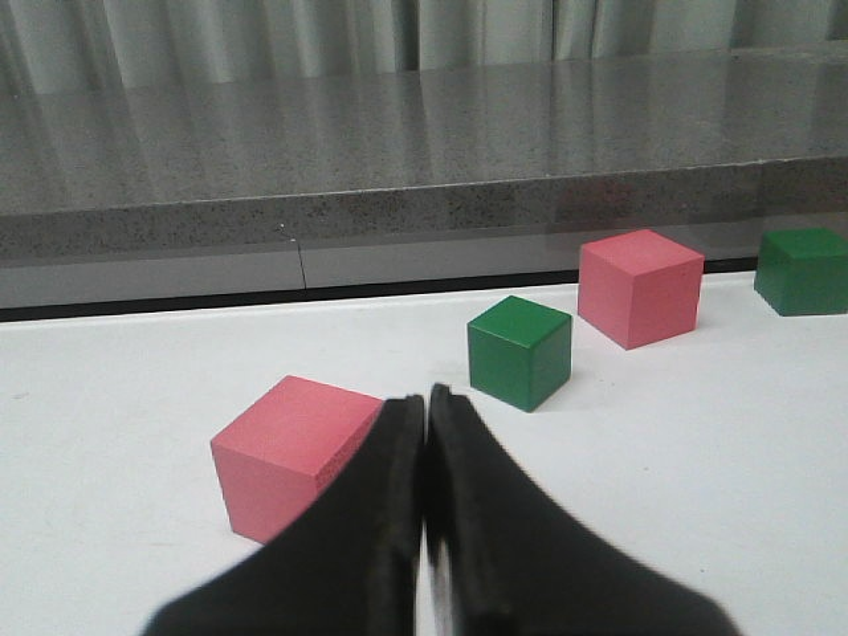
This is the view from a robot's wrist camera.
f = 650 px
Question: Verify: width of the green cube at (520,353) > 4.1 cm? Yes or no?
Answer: yes

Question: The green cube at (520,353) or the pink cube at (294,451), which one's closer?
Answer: the pink cube

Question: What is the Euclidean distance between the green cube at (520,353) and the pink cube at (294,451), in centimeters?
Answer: approx. 14.8 cm

